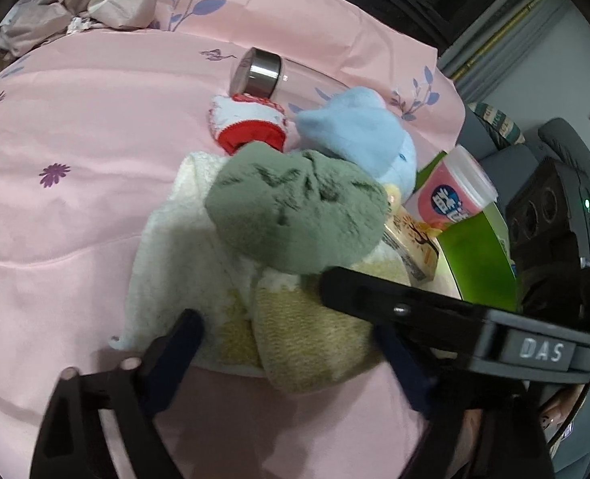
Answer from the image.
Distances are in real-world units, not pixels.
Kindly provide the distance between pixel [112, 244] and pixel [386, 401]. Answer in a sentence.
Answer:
The segment joining pixel [112, 244] and pixel [386, 401] has a length of 19.4 cm.
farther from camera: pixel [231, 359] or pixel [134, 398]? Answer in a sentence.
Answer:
Given pixel [231, 359] and pixel [134, 398], the farther one from the lens is pixel [231, 359].
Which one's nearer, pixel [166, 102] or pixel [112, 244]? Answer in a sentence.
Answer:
Between pixel [166, 102] and pixel [112, 244], the lens is nearest to pixel [112, 244].
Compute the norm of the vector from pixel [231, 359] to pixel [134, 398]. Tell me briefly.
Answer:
Pixel [231, 359] and pixel [134, 398] are 5.8 cm apart.
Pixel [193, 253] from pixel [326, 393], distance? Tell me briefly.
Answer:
Straight-line distance, pixel [193, 253] to pixel [326, 393]: 10.5 cm.
